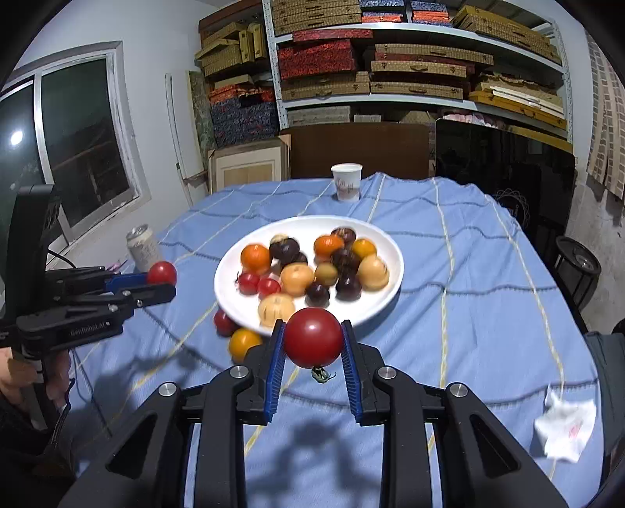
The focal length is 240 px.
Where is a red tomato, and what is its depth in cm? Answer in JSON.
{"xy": [313, 334], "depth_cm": 10.7}
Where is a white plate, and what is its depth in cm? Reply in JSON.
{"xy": [311, 226], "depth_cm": 42.2}
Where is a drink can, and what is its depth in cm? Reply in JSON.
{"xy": [141, 244], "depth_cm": 37.6}
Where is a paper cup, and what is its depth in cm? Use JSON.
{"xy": [346, 173], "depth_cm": 51.9}
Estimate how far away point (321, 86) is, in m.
1.105
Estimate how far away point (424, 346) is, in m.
0.229
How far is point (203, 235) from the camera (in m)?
0.510
